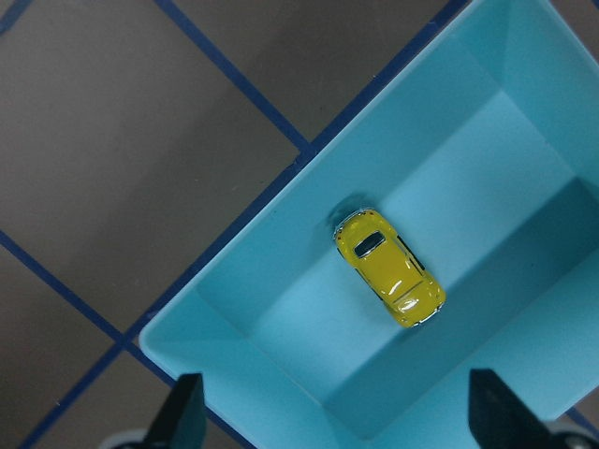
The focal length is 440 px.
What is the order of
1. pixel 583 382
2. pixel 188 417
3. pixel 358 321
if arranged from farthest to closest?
pixel 358 321, pixel 583 382, pixel 188 417

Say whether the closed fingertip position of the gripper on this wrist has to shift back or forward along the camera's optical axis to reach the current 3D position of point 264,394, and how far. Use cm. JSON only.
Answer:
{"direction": "forward", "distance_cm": 18.3}

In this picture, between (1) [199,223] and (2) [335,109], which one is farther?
(1) [199,223]

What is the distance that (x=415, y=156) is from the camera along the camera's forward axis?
353 millimetres

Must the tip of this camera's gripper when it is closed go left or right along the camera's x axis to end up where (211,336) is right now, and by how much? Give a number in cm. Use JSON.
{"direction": "left", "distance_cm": 8.4}

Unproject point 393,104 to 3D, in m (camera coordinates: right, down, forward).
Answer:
(0.073, -0.095, 0.345)

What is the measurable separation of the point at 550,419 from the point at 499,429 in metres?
0.21

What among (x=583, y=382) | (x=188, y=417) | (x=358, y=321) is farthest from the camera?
(x=358, y=321)

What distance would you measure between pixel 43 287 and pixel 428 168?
351 mm

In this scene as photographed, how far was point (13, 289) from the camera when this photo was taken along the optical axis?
1.281ft

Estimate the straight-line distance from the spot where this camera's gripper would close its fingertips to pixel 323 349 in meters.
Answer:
0.24

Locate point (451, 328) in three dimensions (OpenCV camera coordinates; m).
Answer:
(0.132, 0.092, 0.383)

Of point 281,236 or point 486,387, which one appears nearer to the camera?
point 486,387

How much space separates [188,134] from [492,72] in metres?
0.24

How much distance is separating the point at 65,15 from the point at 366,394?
0.41m

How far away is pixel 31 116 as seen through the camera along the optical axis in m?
0.36

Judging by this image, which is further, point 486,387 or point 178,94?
point 178,94

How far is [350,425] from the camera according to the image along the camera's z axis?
15.87 inches

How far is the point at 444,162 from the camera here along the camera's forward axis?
0.35 meters

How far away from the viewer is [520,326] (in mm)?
367

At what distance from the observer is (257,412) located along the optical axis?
31.8 cm

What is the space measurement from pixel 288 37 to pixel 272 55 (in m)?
0.02

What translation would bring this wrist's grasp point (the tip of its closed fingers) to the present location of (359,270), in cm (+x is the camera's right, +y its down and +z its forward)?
(3.3, -2.2, 17.5)

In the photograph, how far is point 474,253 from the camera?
0.37 meters

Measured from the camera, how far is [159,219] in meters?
0.37

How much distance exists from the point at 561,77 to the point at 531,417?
239mm

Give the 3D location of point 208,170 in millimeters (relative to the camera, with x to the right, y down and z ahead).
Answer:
(-78, -45, 362)
